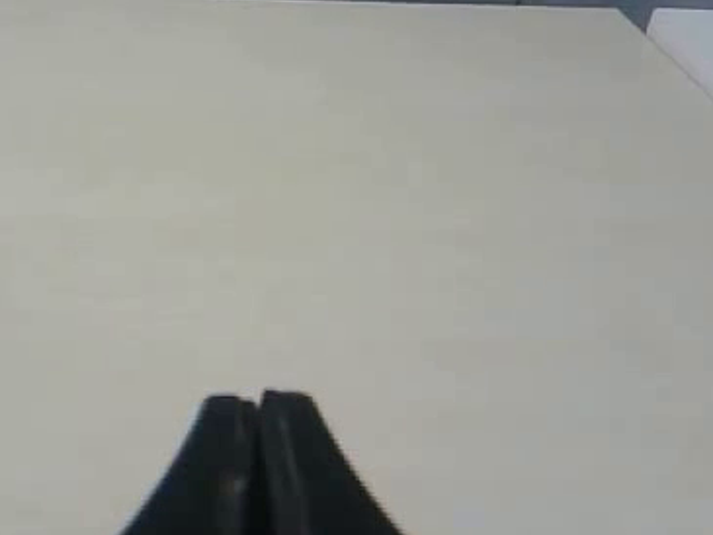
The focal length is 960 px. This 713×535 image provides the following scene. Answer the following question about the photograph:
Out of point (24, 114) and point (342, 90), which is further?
point (342, 90)

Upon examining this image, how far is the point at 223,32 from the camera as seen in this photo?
0.605 metres

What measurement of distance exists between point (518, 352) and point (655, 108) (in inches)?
10.08

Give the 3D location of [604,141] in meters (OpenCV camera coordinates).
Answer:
(0.139, -0.071, 0.556)

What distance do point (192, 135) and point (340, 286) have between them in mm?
137

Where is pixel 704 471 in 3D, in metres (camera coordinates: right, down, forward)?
(0.125, 0.073, 0.372)

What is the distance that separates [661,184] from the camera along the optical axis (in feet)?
1.734

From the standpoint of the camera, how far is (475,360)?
1.310 feet

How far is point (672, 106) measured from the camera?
602 mm

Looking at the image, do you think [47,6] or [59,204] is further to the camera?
[47,6]

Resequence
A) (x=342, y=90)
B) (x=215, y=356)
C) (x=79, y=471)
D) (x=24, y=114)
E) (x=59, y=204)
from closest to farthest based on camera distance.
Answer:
1. (x=79, y=471)
2. (x=215, y=356)
3. (x=59, y=204)
4. (x=24, y=114)
5. (x=342, y=90)

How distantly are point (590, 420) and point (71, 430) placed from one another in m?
0.195

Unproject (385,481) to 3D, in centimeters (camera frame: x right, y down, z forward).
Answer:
(1.0, 7.4, 34.5)

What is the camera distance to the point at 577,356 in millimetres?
411

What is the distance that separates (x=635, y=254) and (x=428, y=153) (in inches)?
4.63

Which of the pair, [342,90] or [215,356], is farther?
[342,90]

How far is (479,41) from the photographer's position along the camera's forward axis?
0.640m

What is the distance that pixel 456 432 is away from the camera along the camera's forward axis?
36.8cm

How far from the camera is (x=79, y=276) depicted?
40.2 cm

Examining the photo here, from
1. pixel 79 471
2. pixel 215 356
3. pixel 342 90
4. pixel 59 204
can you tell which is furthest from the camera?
pixel 342 90

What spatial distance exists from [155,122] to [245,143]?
0.051 metres

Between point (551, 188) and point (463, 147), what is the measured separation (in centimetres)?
5.2

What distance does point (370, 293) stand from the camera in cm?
42.2
